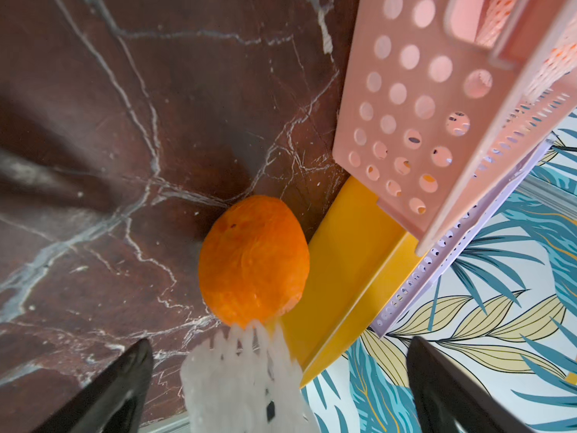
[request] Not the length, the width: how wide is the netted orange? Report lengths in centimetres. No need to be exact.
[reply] 6 centimeters
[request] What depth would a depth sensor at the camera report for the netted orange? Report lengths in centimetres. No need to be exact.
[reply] 11 centimeters
